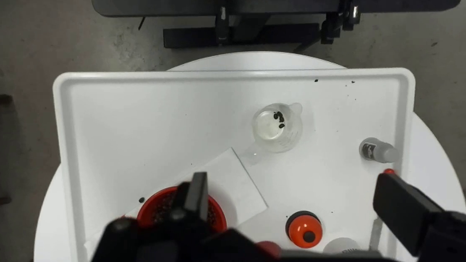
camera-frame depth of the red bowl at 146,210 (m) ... 0.58
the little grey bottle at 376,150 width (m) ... 0.04
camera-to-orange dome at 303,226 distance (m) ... 0.60
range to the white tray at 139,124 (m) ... 0.60
